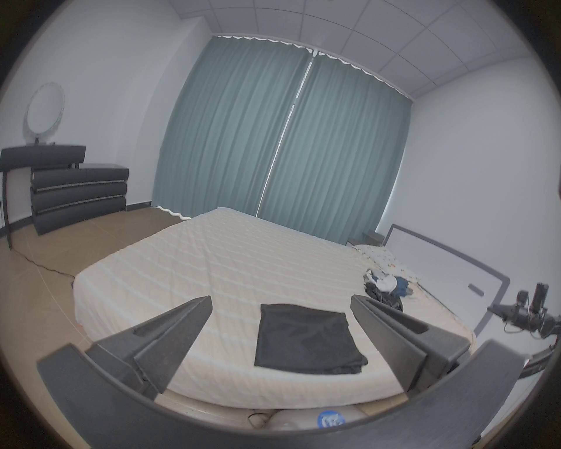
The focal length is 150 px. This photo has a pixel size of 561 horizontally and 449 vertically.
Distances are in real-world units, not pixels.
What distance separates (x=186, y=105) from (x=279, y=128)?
138.7 centimetres

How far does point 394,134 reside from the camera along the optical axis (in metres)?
1.642

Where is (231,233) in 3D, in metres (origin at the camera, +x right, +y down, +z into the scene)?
(-0.321, 0.058, 0.973)

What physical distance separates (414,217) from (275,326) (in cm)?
184.6

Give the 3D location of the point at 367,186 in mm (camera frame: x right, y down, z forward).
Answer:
(1180, -508, 1851)

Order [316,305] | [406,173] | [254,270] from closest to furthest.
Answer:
[316,305]
[254,270]
[406,173]

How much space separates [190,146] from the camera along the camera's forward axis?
171.1 cm

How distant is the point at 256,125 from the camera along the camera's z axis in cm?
167.0

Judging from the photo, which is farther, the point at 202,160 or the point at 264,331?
the point at 202,160

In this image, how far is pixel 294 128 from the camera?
168.0 centimetres

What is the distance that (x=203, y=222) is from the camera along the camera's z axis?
3.179 ft

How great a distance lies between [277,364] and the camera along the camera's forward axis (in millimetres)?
281

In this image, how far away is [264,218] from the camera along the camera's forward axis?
1974 mm

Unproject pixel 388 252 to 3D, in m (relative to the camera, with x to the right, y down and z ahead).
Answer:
(1.252, 0.324, 1.506)

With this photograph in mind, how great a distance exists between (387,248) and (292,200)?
1326mm

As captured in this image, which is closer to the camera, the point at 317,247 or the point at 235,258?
the point at 235,258

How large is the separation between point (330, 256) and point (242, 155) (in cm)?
154.1

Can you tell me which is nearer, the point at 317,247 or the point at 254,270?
the point at 254,270

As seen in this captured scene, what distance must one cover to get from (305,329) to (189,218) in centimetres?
210.9

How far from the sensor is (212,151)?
5.716ft

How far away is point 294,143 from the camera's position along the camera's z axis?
173.0cm

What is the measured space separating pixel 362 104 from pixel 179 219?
117.19 inches

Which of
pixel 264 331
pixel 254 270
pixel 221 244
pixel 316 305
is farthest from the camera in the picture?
pixel 221 244
